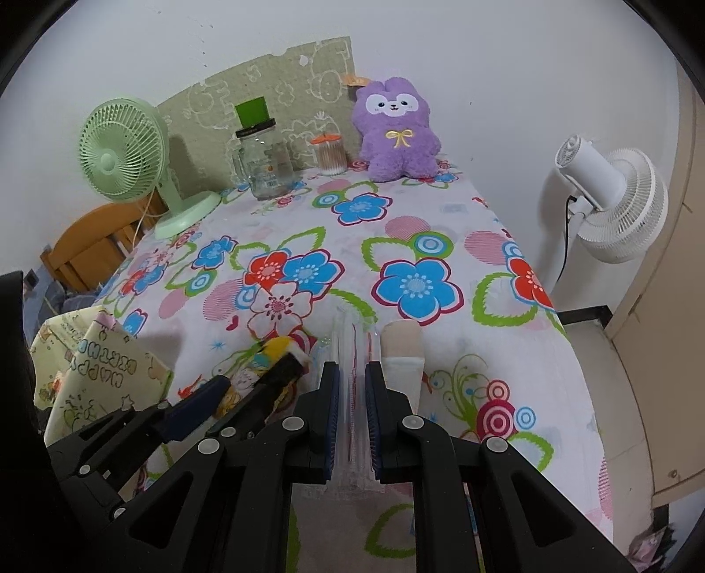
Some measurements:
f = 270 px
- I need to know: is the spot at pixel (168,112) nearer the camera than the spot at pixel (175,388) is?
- No.
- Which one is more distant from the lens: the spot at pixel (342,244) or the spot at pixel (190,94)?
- The spot at pixel (190,94).
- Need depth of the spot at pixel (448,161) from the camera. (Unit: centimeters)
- 45.4 centimeters.
